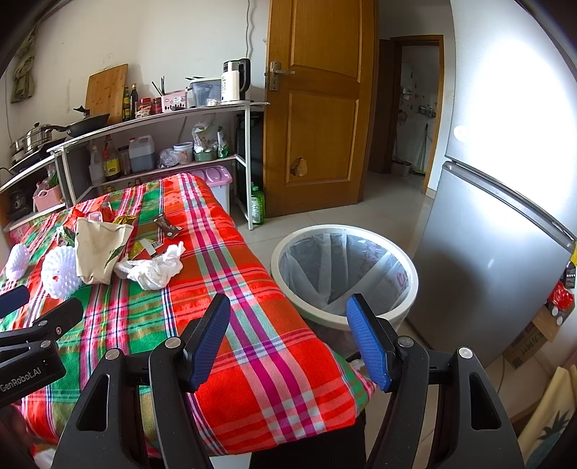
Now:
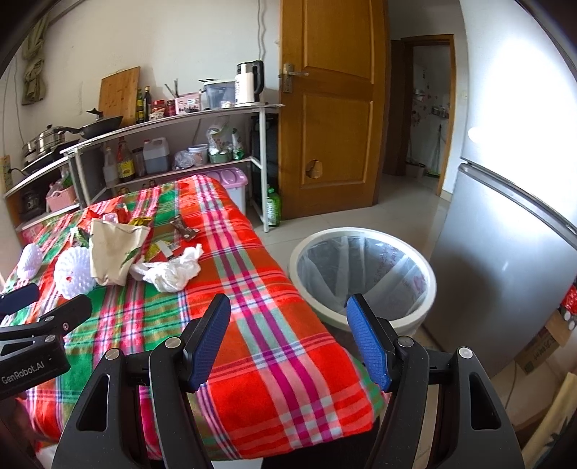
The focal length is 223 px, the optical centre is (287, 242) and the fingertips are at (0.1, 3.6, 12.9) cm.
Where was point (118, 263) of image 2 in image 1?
[103, 262]
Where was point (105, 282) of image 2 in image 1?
[90, 281]
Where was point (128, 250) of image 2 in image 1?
[113, 248]
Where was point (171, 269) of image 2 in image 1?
[154, 267]
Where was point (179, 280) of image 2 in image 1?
[162, 277]
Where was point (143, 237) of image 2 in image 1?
[127, 235]
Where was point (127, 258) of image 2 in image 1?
[111, 256]
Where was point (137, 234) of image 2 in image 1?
[121, 232]
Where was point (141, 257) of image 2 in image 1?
[125, 255]
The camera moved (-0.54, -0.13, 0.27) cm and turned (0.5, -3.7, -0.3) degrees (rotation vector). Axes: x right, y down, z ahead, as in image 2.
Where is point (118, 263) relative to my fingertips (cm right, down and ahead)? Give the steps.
Match in image 1: (103, 262)
Lens distortion: too large to triangulate
Depth by eye ≈ 21.3 cm
Right of the camera ≈ -20.6 cm
Down from the camera ≈ 2.5 cm
From the fingertips = (right, down, depth) - fingertips = (-20.6, 2.5, 21.3) - (0.1, 3.6, 12.9) = (-20.7, -1.1, 8.4) cm
Between the fingers? no
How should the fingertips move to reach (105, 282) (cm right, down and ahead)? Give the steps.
Match in image 1: (90, 281)
Lens distortion: too large to triangulate
Depth by eye ≈ 19.2 cm
Right of the camera ≈ -21.2 cm
Down from the camera ≈ 4.7 cm
From the fingertips = (right, down, depth) - fingertips = (-21.2, 4.7, 19.2) - (0.1, 3.6, 12.9) = (-21.3, 1.1, 6.3) cm
Between the fingers? no
